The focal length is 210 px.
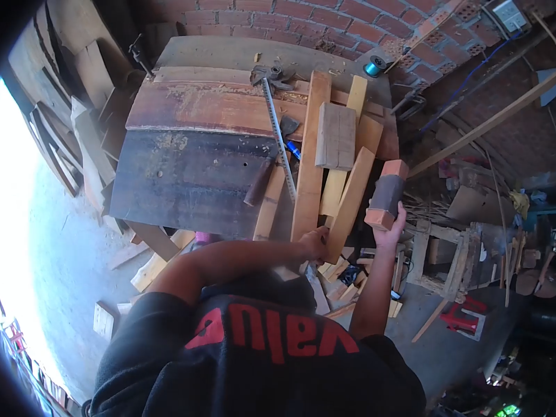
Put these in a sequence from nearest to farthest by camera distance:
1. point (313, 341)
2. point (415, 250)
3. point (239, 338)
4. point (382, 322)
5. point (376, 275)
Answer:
point (239, 338) → point (313, 341) → point (382, 322) → point (376, 275) → point (415, 250)

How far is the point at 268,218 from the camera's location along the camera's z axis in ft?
1.838

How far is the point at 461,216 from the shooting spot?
3.644 ft

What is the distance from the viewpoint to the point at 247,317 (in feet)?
0.687

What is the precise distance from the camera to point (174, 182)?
54.3 centimetres

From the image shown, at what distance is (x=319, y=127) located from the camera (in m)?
0.547

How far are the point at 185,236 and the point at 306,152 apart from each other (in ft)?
3.235

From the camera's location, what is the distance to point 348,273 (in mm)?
1312

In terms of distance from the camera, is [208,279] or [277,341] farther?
[208,279]

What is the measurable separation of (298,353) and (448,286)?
1.321 meters

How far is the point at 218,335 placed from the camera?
0.545 ft

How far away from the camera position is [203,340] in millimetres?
160

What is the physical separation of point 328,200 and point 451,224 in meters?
1.236

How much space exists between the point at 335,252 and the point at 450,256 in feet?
4.235

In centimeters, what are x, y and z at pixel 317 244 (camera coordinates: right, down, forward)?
(8.3, 7.7, 44.1)

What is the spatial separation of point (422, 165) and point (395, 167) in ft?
2.810

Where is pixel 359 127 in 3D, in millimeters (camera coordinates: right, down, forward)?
(237, -241, 572)

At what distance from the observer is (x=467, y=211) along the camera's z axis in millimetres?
1084

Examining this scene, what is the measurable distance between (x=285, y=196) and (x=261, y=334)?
40.2 cm

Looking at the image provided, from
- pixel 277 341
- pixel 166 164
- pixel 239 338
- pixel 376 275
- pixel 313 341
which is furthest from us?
pixel 166 164

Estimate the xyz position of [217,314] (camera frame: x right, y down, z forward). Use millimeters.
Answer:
(-66, 109, 198)

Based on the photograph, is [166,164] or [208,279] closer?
[208,279]

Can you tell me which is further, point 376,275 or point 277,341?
point 376,275
